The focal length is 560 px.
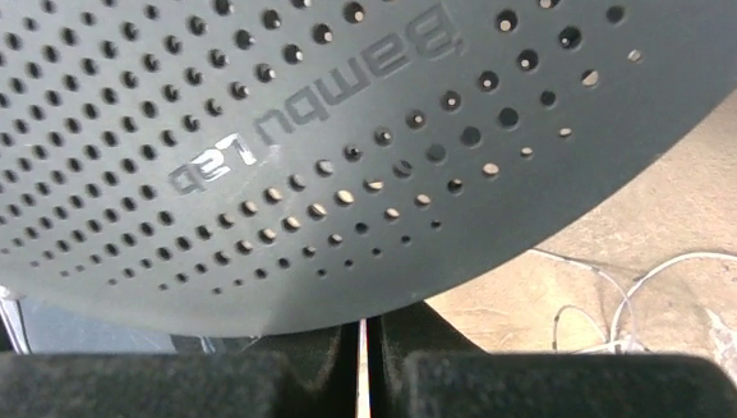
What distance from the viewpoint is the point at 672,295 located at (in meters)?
0.216

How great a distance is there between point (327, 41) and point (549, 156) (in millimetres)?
30

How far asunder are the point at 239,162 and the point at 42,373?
0.045 m

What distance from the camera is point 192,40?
0.069 meters

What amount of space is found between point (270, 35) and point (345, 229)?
2.7cm

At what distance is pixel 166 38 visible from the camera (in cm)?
7.0

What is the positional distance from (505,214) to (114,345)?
58.6cm

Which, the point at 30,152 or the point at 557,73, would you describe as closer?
the point at 557,73

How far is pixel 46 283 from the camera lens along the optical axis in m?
0.098

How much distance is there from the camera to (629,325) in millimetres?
230

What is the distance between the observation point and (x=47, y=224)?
9.2 centimetres

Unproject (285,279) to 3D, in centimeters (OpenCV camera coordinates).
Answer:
(-1.2, 1.0, 8.3)

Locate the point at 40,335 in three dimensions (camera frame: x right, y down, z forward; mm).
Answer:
(-425, 163, 716)

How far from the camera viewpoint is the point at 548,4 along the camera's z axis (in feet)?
0.196

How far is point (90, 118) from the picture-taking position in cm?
7.9

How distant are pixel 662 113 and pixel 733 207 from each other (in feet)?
0.546

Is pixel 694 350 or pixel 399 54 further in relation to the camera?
pixel 694 350

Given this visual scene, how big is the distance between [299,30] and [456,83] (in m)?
0.020

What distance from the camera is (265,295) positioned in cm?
8.5

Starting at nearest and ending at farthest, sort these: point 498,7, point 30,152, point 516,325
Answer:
point 498,7 → point 30,152 → point 516,325

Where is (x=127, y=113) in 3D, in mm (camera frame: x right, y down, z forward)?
(-33, -13, 76)

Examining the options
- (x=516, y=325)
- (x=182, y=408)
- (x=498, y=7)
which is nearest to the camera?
(x=182, y=408)

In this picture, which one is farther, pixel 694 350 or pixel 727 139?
pixel 694 350
